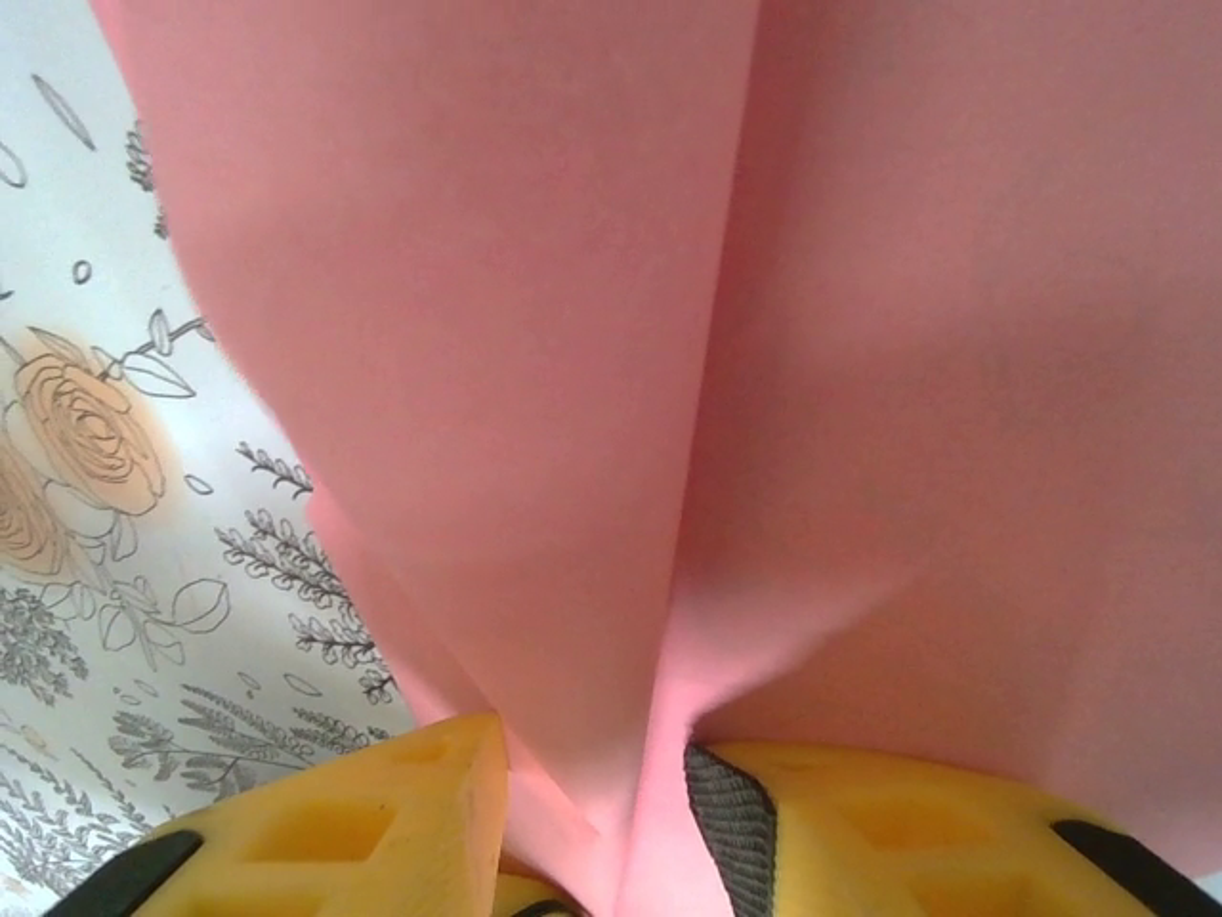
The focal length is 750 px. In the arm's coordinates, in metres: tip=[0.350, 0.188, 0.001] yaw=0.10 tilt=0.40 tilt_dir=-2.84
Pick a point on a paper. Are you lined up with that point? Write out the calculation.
Paper: at (478, 287)
Going straight down, the gripper lands at: (629, 735)
Error right in the picture ≈ -0.015 m
Error up in the picture ≈ 0.056 m
Picture right, in the arm's axes = (cos(yaw), sin(yaw)) = (cos(0.10), sin(0.10)) = (0.995, 0.100)
Picture up, in the arm's axes = (-sin(yaw), cos(yaw)) = (-0.100, 0.995)
Move = error right · picture right + error up · picture up = -0.015 · (0.995, 0.100) + 0.056 · (-0.100, 0.995) = (-0.021, 0.054) m
New position = tip + move = (0.350, 0.188) + (-0.021, 0.054) = (0.329, 0.242) m
Distance to move = √((-0.021)² + 0.054²) = 0.058 m
Lined up (within 0.02 m)? 0.058 ≥ 0.02, so no
